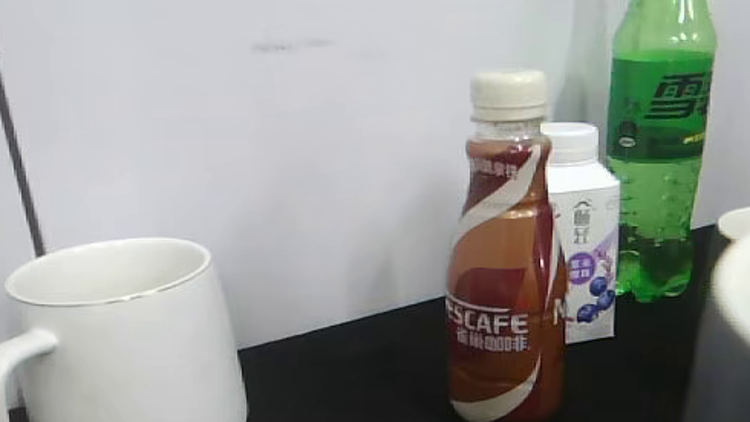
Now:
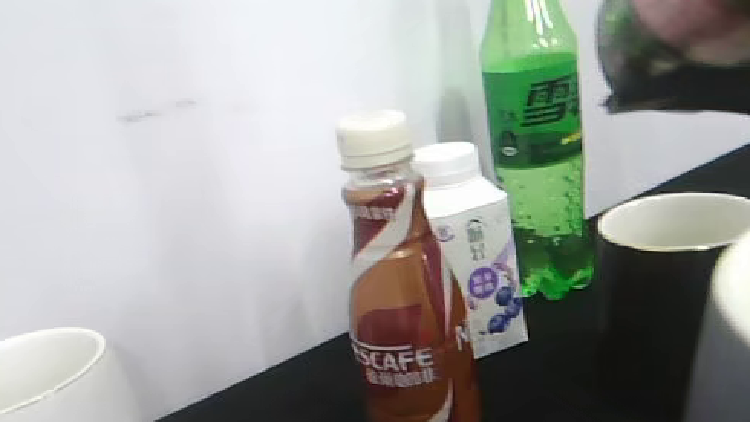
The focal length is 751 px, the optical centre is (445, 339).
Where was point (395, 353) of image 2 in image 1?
[491, 315]
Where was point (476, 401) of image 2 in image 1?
[561, 380]
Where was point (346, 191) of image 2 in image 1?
[471, 143]
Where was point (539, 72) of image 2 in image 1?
[673, 65]
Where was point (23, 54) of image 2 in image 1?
out of view
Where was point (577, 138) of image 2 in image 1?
[699, 139]
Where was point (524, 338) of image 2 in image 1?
[610, 333]
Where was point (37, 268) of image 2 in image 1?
[152, 179]
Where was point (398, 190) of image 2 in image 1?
[524, 149]
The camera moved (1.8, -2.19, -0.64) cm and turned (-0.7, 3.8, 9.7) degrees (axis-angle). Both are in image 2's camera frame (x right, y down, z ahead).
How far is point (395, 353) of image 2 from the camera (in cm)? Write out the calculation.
Match in image 1: (491, 315)
Lens distortion: small
Without the rotation = (491, 315) rotated by (0.7, -3.8, -9.7) degrees = (436, 303)
Parallax in y = 303 − 353 = -50 px
Pixels from centre = 303 − 339 = -36 px
Depth = (focal length × move down − pixels from centre × move ahead) ÷ parallax = (751 × (-2.19) − (-36) × (-0.64)) ÷ (-50) = (-1644.69 − 23.04) ÷ (-50) = -1667.73 ÷ (-50) = 33.4 cm
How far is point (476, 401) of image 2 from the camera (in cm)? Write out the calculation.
Match in image 1: (561, 380)
Lens distortion: small
Without the rotation = (561, 380) rotated by (0.7, -3.8, -9.7) degrees = (515, 355)
Parallax in y = 355 − 401 = -46 px
Pixels from centre = 355 − 339 = 16 px
Depth = (focal length × move down − pixels from centre × move ahead) ÷ parallax = (751 × (-2.19) − 16 × (-0.64)) ÷ (-46) = (-1644.69 − (-10.24)) ÷ (-46) = -1634.45 ÷ (-46) = 35.5 cm
